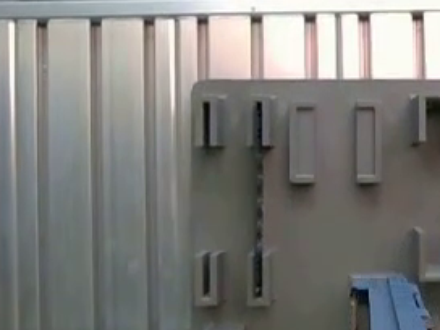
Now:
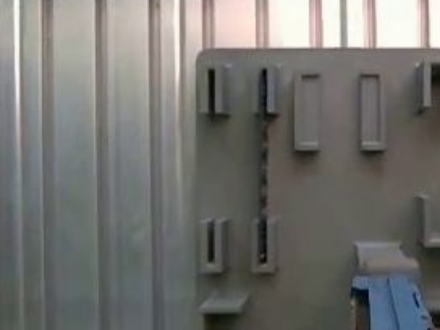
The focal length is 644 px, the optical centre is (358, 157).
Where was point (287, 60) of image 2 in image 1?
[282, 92]
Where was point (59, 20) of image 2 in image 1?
[53, 50]
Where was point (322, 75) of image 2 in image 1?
[317, 107]
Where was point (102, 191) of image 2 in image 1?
[97, 222]
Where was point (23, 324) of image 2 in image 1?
out of view
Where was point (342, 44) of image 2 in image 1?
[337, 75]
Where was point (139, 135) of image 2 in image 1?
[135, 166]
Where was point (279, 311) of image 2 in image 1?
out of view
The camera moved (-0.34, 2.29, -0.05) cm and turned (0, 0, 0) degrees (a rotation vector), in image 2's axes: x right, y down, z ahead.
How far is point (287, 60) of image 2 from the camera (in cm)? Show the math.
In image 1: (282, 92)
Lens distortion: small
Corrected for the turn = (282, 92) rotated by (0, 0, 0) degrees = (282, 92)
Parallax in y = 92 - 60 = 32 px
Pixels from centre = 92 - 157 = -65 px
Depth = (focal length * move down - pixels from centre * move ahead) / parallax = (644 * 2.29 - (-65) * (-0.05)) / 32 = (1474.76 - 3.25) / 32 = 1471.51 / 32 = 46.0 cm
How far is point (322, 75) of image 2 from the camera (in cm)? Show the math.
In image 1: (317, 107)
Lens distortion: small
Corrected for the turn = (317, 107) rotated by (0, 0, 0) degrees = (317, 107)
Parallax in y = 107 - 75 = 32 px
Pixels from centre = 107 - 157 = -50 px
Depth = (focal length * move down - pixels from centre * move ahead) / parallax = (644 * 2.29 - (-50) * (-0.05)) / 32 = (1474.76 - 2.5) / 32 = 1472.26 / 32 = 46.0 cm
